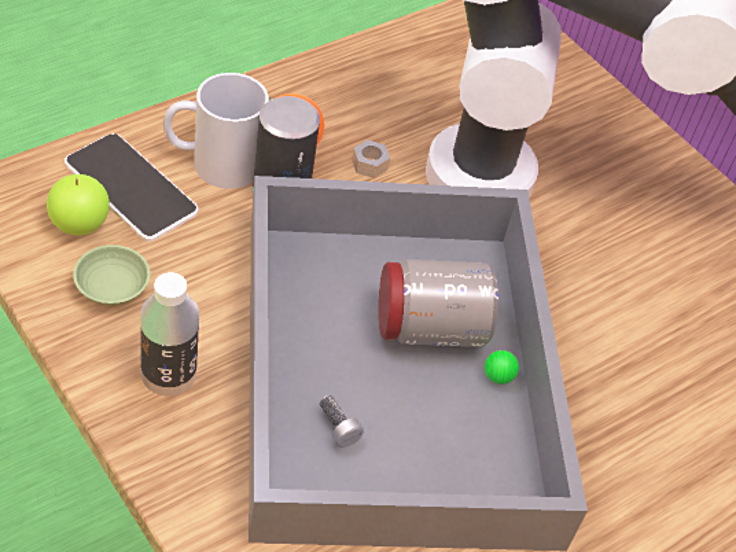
the bottle at <169, 337> or the phone at <133, 187> in front:
The bottle
camera-to-point at <429, 188> distance:
1.40 m
more remote of the bolt at <341, 423> and the nut at <372, 153>:
The nut
depth reading for the point at <493, 334>:
1.37 m
